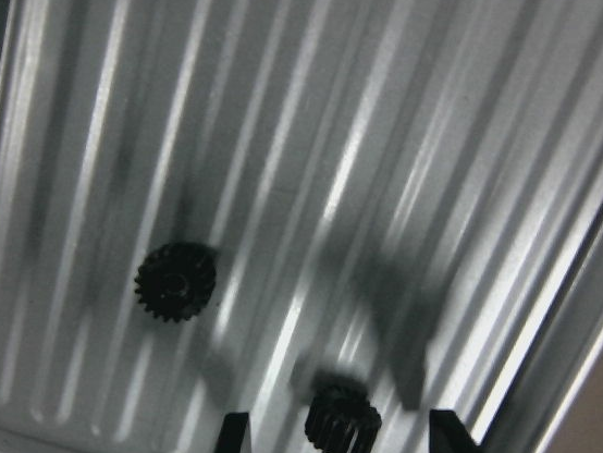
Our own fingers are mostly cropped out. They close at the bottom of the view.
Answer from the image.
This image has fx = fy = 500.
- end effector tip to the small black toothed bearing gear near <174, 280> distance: 73 mm.
